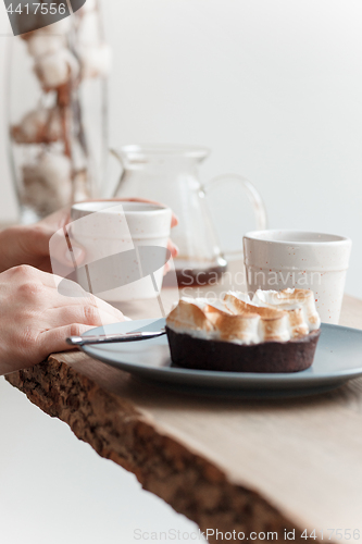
Tell me the distance between the camera and the meringue dessert seen at (246, 332). Reply in plain English. The meringue dessert seen at (246, 332) is at a depth of 20.9 in.
The meringue dessert seen at (246, 332) — real length? Reply in plain English. Measured along its longest side, the meringue dessert seen at (246, 332) is about 3.7 in.
Which of these two is further from the camera: the white cup seen at (299, 266), the chocolate tart base seen at (242, 354)? Reply in plain English. Of the pair the white cup seen at (299, 266) and the chocolate tart base seen at (242, 354), the one farther out is the white cup.
I'm curious how long the glass pitcher seen at (184, 201) is. Reply in plain English. The longest visible dimension of the glass pitcher seen at (184, 201) is 6.1 in.
